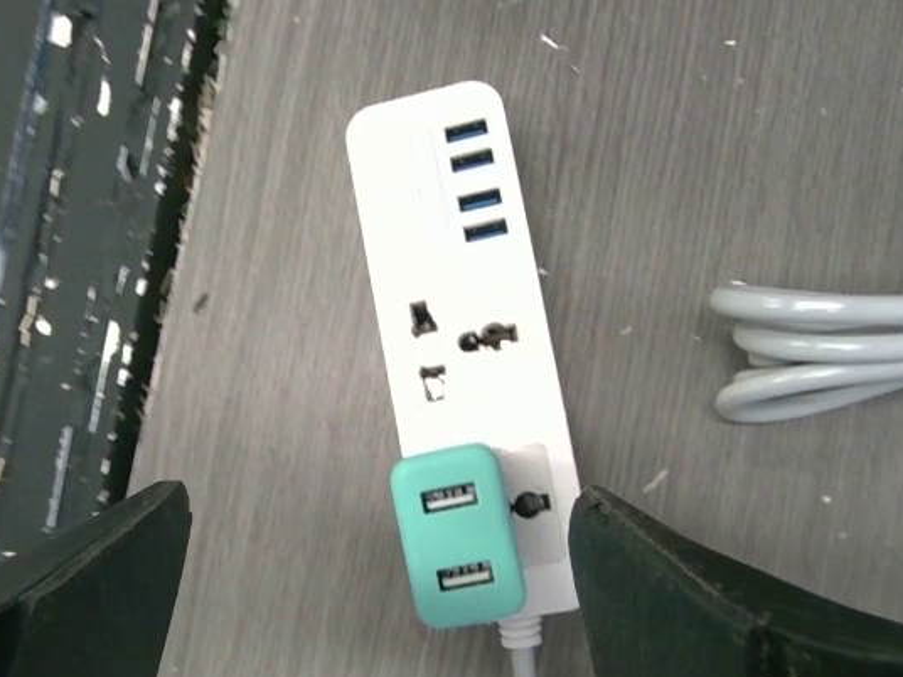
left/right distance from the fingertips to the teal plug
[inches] Something like 0.7 inches to the right.
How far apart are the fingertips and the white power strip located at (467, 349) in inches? About 3.1 inches straight-line.
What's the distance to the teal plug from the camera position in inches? About 6.5 inches.
